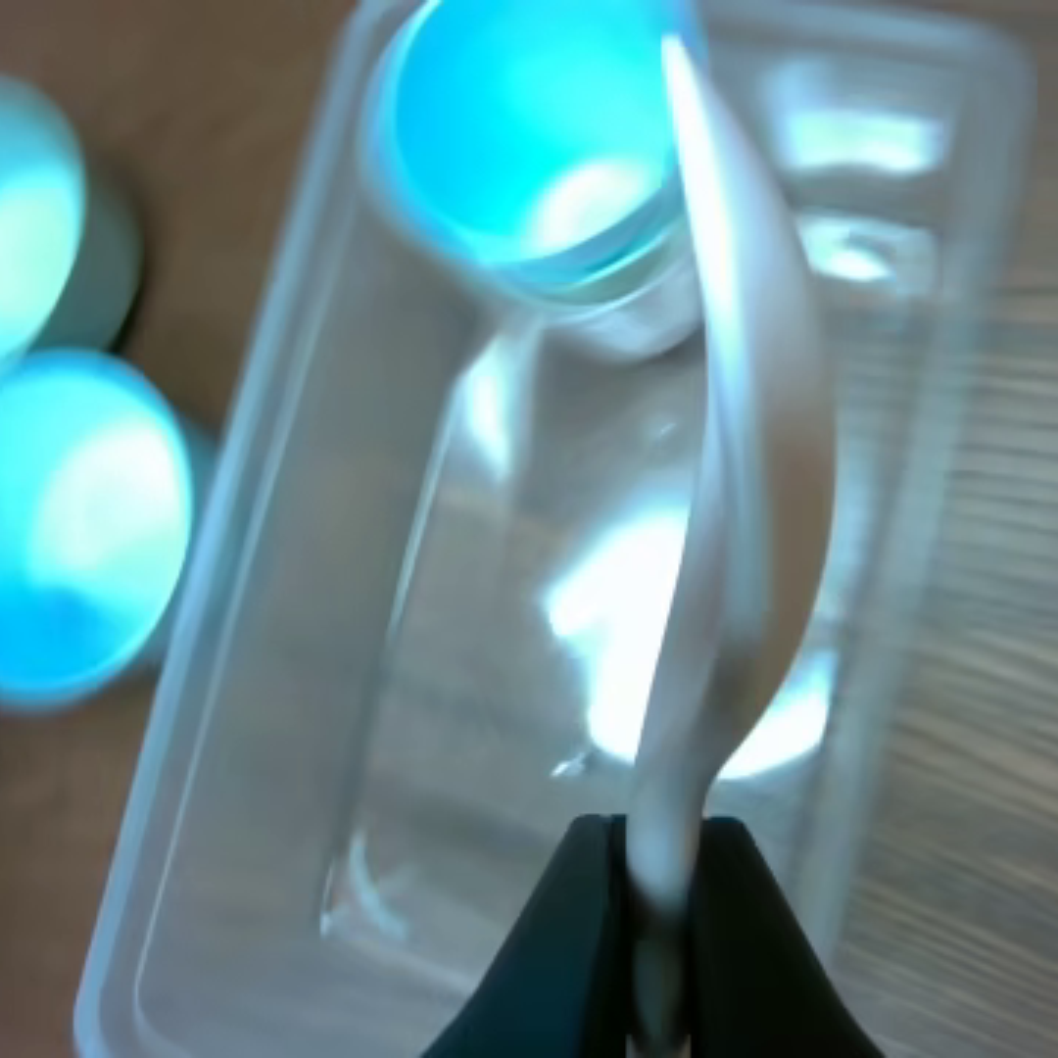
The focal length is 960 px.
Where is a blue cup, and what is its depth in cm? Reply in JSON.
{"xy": [51, 524], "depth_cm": 38.3}
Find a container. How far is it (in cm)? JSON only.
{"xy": [409, 665], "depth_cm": 34.8}
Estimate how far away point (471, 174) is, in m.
0.23
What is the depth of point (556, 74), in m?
0.23
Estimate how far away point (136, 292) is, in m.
0.39
